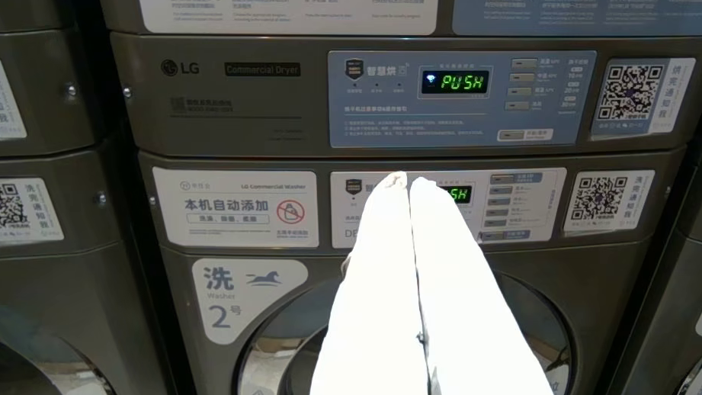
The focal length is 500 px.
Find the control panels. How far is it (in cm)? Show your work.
Position in the image: (454, 100)
Endpoints: (328, 100), (587, 99)
Apparent span = √((587 − 328)² + (100 − 99)²) = 259 px
Physical span ≈ 28.3 cm
Depth = focal length × physical span / apparent span = 500 × 28.3 / 259 = 54.6 cm
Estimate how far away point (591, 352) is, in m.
0.784
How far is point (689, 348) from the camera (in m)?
0.753
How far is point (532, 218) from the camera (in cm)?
62.5
